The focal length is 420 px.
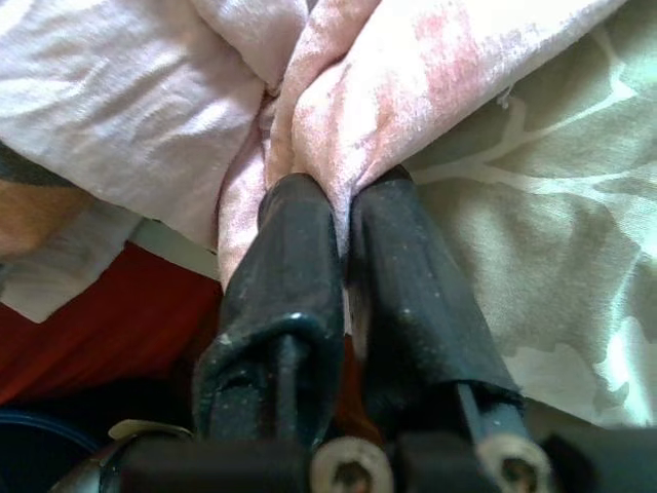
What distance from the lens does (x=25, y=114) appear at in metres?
0.10

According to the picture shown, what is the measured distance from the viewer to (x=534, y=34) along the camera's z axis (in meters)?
0.07

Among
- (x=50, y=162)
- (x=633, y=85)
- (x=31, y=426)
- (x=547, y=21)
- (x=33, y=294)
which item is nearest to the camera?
(x=547, y=21)

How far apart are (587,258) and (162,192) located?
0.381 ft

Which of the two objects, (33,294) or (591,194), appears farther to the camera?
(33,294)

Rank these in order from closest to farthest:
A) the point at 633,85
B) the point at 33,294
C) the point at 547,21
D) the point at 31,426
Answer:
the point at 547,21
the point at 633,85
the point at 33,294
the point at 31,426

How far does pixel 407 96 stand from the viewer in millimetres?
73

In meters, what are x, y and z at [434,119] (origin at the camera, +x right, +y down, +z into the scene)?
(0.020, -0.022, 0.073)

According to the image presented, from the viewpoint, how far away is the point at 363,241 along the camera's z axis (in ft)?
0.21

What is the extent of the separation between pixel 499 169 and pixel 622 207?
1.04 inches

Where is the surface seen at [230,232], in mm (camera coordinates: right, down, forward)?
(-29, -4, 125)

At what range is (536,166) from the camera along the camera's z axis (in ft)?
0.30

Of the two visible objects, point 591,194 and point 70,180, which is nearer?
point 591,194

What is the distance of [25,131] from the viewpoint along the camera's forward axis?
104 millimetres

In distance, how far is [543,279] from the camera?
0.302 ft

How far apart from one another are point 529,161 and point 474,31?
0.118 feet

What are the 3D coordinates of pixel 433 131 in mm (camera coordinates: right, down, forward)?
(20, -21, 74)

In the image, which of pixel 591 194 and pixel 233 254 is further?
pixel 233 254

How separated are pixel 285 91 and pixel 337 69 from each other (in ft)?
0.06

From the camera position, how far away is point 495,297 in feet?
0.31

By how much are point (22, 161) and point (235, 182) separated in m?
0.06

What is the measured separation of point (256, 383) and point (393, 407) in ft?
0.07

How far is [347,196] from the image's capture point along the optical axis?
0.07 m
